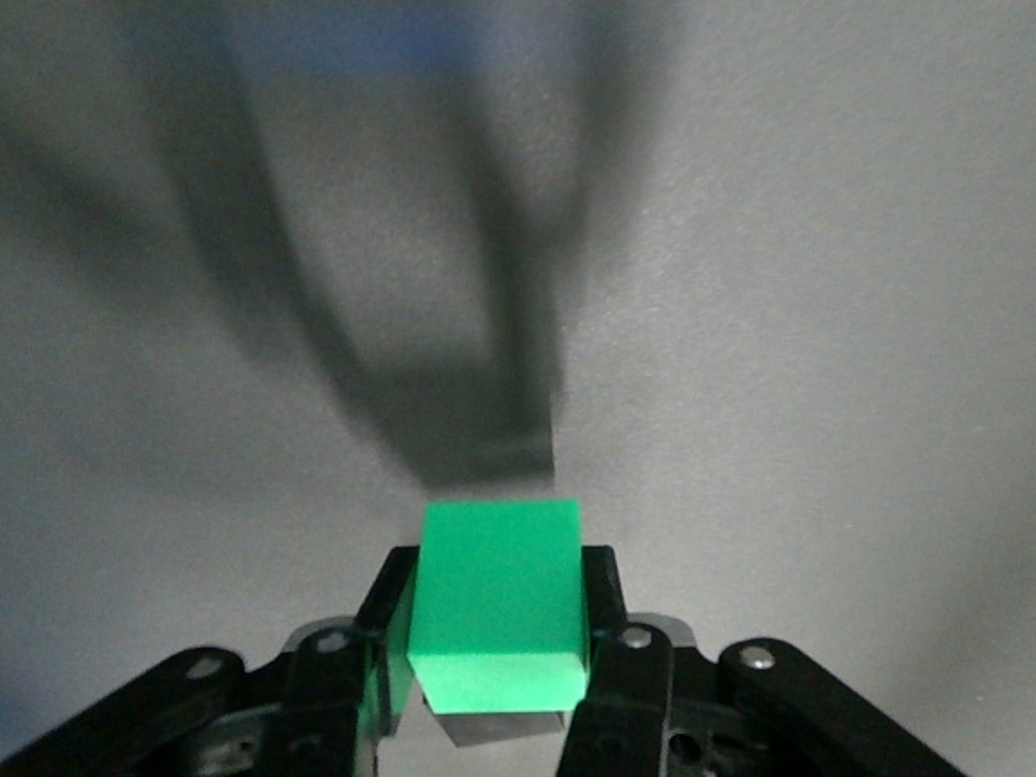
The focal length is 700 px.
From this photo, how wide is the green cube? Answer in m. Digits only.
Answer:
0.034
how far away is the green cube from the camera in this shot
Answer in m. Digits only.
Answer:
0.139
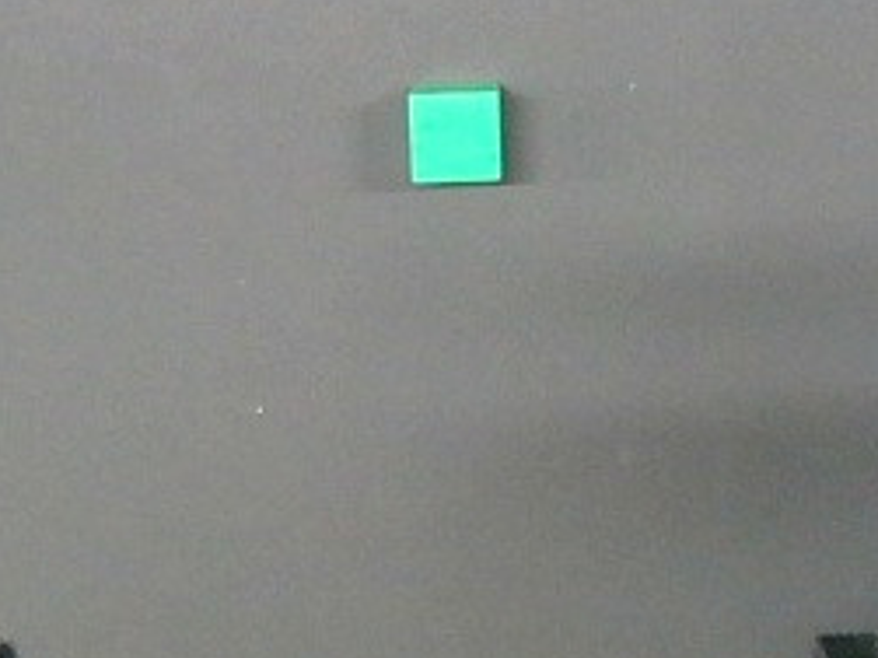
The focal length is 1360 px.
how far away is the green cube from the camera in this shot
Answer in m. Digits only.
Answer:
0.531
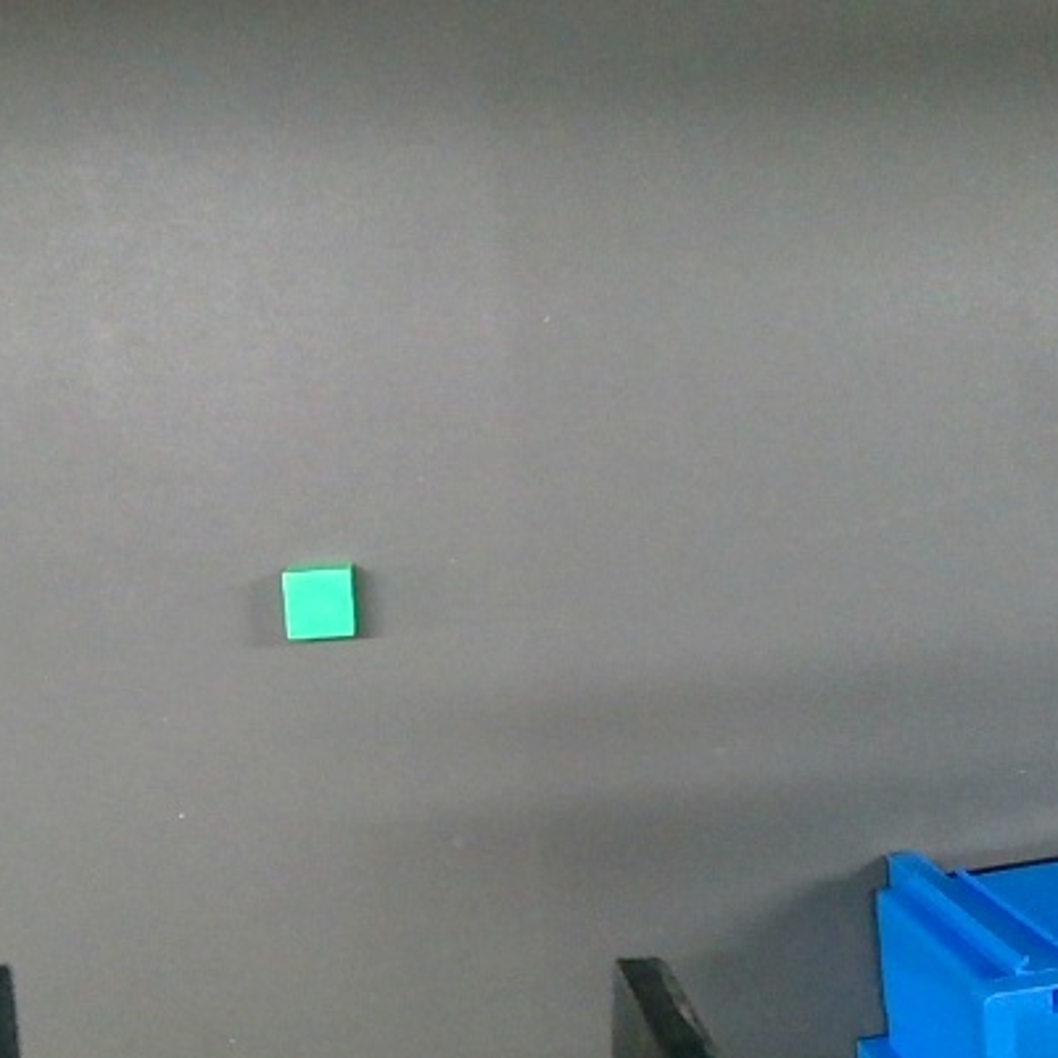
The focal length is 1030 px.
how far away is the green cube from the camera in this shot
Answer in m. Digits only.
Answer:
0.531
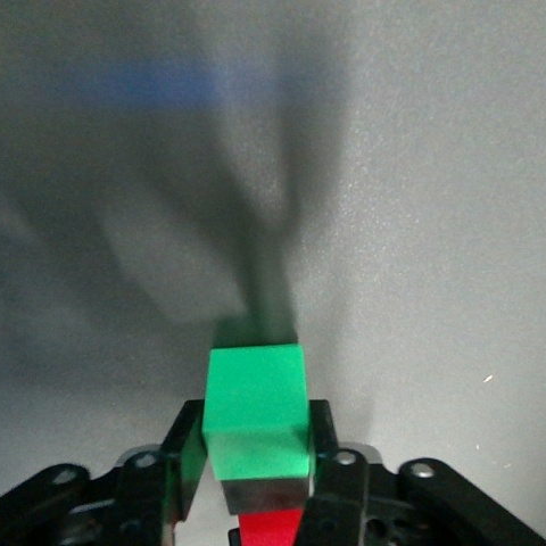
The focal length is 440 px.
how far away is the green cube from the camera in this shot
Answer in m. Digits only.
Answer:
0.142
